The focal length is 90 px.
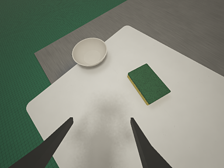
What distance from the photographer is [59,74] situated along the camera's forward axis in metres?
0.30

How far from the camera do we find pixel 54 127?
0.23 m

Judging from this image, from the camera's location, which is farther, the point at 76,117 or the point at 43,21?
the point at 43,21

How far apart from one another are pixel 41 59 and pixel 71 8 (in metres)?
1.83

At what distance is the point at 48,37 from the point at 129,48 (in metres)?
1.55

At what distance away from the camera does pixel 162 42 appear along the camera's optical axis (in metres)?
0.32

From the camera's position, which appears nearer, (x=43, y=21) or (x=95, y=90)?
(x=95, y=90)

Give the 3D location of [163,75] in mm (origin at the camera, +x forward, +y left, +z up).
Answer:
(267, -151, 24)

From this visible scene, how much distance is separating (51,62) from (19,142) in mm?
1006

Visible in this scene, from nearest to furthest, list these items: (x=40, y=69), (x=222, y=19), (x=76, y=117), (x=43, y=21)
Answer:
1. (x=76, y=117)
2. (x=222, y=19)
3. (x=40, y=69)
4. (x=43, y=21)

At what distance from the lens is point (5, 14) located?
1.68m

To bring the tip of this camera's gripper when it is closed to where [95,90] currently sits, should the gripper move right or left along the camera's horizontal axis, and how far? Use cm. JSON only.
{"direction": "left", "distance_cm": 3.2}

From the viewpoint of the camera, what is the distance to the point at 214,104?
8.93 inches

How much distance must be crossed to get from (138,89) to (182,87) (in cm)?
12.6

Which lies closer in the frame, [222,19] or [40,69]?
[222,19]

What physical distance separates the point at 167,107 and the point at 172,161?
0.11 m

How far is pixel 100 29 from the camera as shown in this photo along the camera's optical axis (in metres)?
0.37

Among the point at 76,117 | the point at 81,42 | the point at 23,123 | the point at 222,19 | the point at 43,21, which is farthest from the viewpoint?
the point at 43,21

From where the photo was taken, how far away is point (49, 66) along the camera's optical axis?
1.033 ft

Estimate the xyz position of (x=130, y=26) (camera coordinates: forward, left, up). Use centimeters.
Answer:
(36.1, -7.6, 22.9)

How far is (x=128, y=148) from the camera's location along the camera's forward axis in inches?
8.08

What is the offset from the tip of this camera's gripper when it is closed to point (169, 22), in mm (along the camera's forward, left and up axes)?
(228, -236, 289)

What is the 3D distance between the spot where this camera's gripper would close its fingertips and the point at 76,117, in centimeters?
14.3

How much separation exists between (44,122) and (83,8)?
6.381 ft

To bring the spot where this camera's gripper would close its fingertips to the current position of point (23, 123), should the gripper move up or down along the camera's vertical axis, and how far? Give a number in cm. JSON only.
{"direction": "down", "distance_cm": 33.6}

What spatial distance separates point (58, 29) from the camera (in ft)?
4.59

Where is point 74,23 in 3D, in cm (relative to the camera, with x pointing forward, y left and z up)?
(142.5, 59.3, 94.3)
